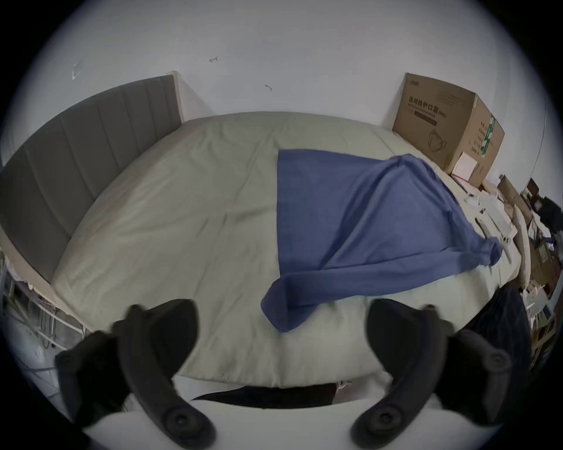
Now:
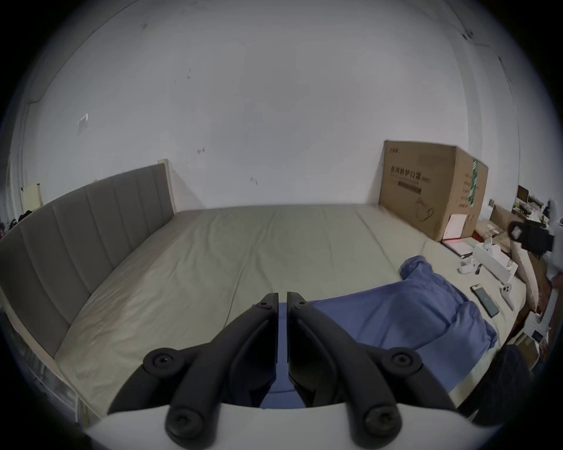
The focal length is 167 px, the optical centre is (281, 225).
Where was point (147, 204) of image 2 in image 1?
[156, 109]
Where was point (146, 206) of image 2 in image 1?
[155, 111]
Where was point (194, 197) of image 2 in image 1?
[204, 102]
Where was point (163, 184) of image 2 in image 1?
[172, 92]
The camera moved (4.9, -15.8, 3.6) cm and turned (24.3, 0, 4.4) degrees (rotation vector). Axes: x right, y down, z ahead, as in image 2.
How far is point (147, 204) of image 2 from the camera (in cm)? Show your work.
Match in image 1: (156, 109)
Lens distortion: too large to triangulate
Estimated depth ≈ 73.1 cm
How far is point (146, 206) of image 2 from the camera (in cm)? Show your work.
Match in image 1: (155, 111)
Lens distortion: too large to triangulate
Estimated depth ≈ 72.7 cm
